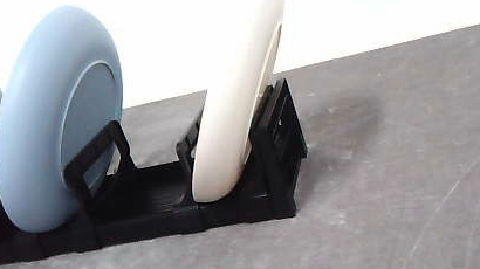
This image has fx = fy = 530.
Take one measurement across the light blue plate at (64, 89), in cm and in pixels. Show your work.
Actual size ≈ 17.9 cm
Edge pixels: (8, 214), (100, 23)
Size in pixels = √((100 − 8)² + (214 − 23)²) = 212 px
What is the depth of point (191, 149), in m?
0.436
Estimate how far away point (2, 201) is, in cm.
39.6
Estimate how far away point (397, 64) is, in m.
0.660
